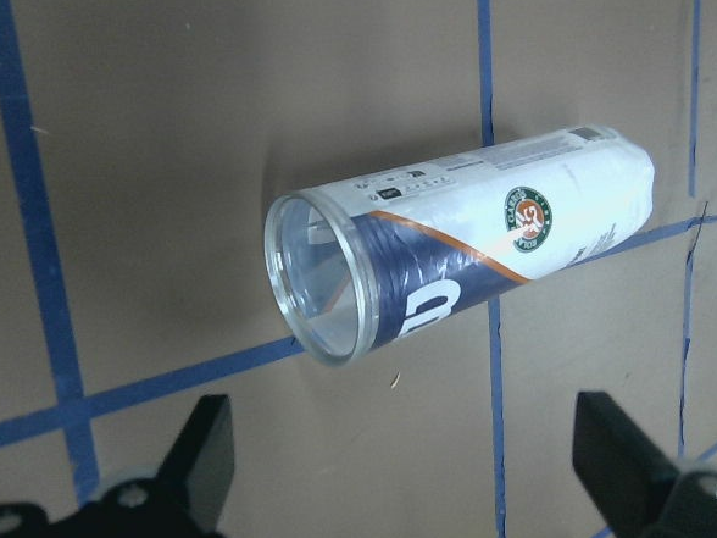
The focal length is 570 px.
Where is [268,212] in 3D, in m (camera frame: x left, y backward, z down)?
(0.040, -0.256, -0.025)

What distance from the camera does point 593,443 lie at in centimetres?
13.2

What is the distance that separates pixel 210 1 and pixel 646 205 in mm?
242

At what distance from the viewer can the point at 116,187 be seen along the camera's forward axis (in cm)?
22.3

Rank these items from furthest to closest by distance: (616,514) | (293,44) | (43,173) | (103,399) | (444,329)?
(444,329) → (293,44) → (103,399) → (43,173) → (616,514)

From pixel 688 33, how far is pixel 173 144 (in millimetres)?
406

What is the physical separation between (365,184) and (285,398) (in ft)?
0.381

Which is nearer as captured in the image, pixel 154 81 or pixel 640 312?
pixel 154 81

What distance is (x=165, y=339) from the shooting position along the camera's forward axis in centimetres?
24.2

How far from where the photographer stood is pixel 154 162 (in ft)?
0.753

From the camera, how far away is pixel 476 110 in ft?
1.060

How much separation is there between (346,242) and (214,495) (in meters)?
0.102

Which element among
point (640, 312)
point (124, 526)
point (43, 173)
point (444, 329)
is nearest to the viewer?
point (124, 526)

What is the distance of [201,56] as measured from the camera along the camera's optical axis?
23.4 cm

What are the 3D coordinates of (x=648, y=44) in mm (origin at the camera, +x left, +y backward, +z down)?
(-207, -406, -161)

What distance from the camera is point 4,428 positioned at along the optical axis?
212 mm

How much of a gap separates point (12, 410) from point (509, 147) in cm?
24.0

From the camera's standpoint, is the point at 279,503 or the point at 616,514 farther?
the point at 279,503

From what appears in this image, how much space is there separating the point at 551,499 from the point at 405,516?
0.143 meters

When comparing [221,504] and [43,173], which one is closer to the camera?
[221,504]

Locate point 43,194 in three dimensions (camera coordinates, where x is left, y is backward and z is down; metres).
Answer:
(0.115, -0.209, -0.027)

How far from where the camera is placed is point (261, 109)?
0.252m

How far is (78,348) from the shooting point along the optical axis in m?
0.223
